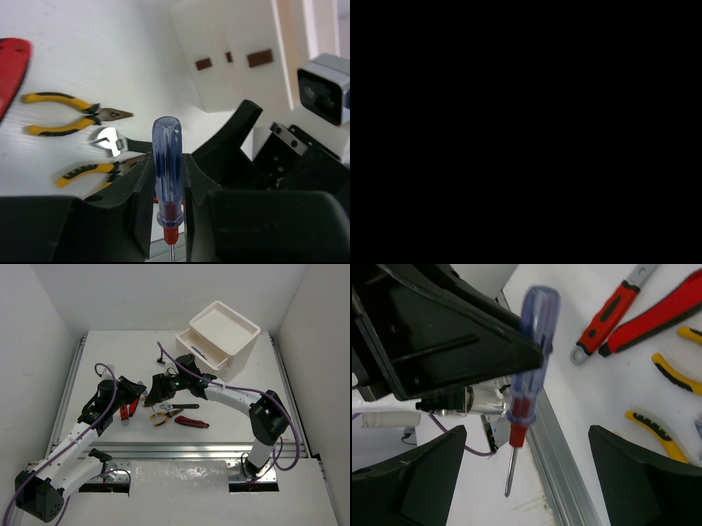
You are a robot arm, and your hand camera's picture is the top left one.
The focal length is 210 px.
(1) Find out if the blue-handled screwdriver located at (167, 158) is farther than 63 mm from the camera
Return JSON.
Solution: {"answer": true}
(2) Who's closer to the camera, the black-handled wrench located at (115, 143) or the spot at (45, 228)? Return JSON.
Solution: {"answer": "spot at (45, 228)"}
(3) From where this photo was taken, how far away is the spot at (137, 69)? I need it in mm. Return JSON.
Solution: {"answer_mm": 389}
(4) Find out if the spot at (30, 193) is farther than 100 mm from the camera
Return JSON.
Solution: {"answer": true}
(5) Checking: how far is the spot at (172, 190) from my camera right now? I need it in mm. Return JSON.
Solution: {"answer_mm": 141}
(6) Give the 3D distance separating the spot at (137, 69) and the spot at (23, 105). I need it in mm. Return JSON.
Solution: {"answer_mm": 194}
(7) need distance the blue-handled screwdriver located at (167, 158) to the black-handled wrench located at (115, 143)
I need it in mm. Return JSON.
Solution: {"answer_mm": 228}
